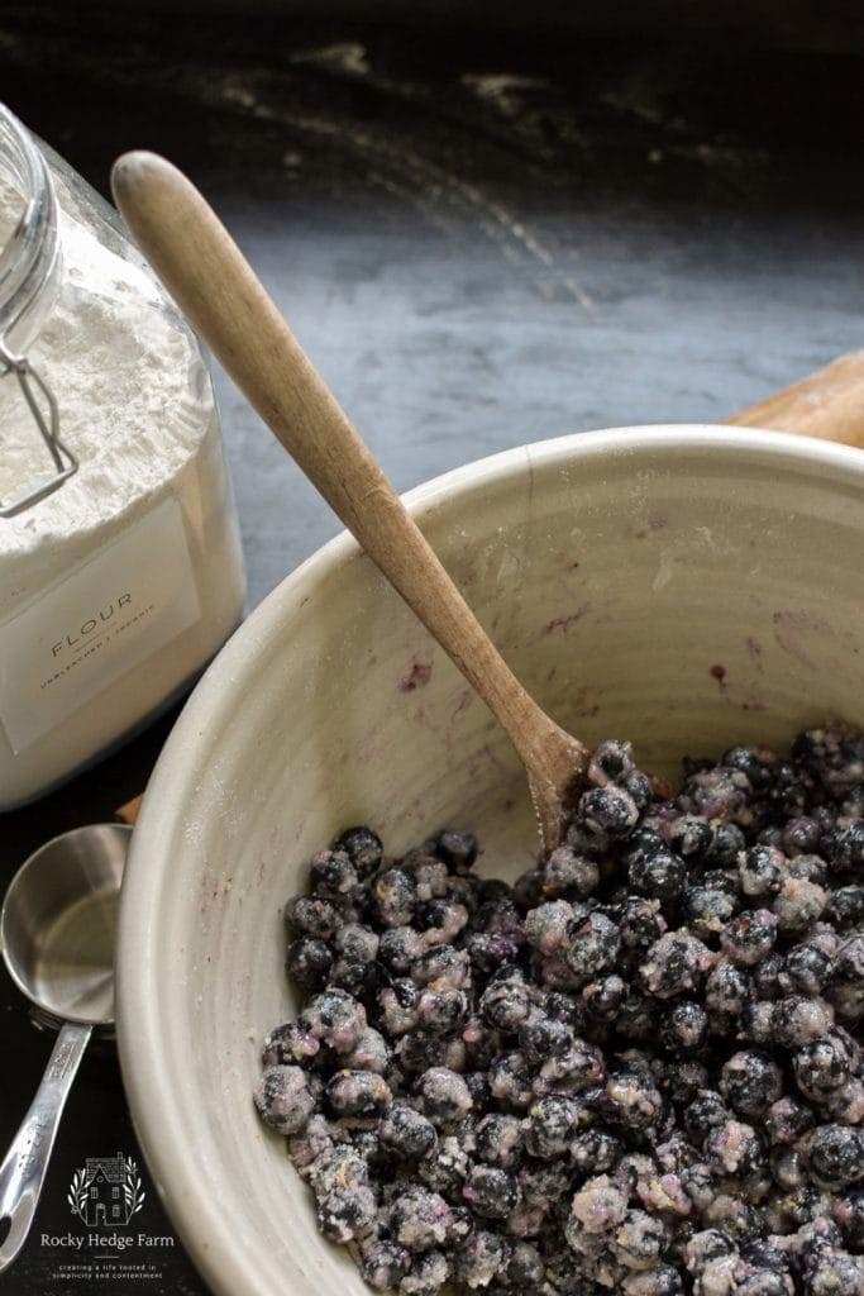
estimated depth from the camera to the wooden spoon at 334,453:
645 millimeters
